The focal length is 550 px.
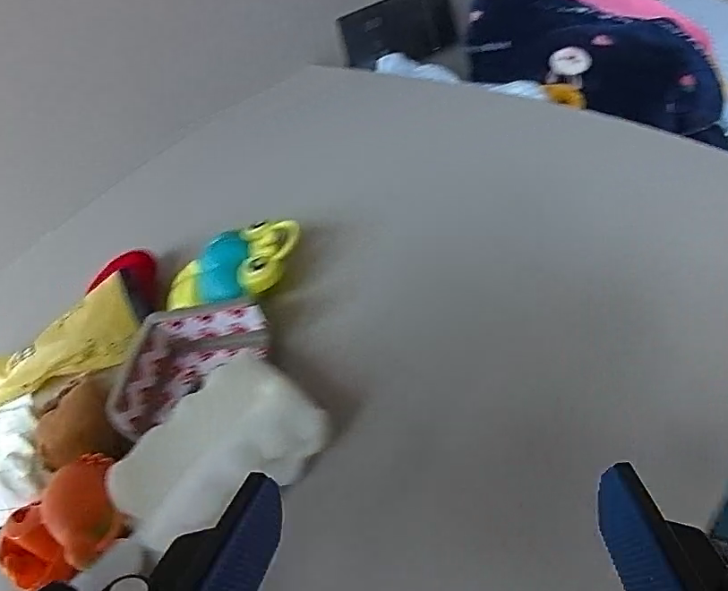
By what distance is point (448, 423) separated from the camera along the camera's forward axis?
0.645 feet

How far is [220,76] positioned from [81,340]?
329mm

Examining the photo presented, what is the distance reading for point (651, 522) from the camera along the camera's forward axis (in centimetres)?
8.1

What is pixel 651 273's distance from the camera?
224 millimetres

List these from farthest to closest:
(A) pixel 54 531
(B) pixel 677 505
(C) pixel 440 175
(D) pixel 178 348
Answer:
(C) pixel 440 175
(D) pixel 178 348
(A) pixel 54 531
(B) pixel 677 505

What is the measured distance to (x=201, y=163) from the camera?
1.411 ft

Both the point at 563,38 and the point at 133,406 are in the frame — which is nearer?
the point at 133,406

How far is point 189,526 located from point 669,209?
0.265 metres

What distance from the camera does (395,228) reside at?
29.4 centimetres

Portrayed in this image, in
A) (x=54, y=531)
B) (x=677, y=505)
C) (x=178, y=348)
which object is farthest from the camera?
(x=178, y=348)

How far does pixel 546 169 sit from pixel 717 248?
0.111m

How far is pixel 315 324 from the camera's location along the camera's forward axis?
25.4 cm

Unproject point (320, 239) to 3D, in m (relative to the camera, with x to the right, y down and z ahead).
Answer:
(-0.024, -0.031, 0.303)

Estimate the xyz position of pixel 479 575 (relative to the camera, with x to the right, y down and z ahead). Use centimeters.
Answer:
(3.4, 8.7, 15.2)

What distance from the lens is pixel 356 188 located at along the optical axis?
1.094 ft

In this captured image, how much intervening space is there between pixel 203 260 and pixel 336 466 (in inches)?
5.00

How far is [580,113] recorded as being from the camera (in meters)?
0.345

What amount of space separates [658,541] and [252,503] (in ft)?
0.251

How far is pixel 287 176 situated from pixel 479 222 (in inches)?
5.91

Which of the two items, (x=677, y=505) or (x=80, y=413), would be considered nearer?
(x=677, y=505)

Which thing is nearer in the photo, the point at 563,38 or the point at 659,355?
the point at 659,355

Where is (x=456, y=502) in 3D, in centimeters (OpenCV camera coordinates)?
(3.0, 6.9, 17.3)

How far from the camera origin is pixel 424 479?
0.182 m
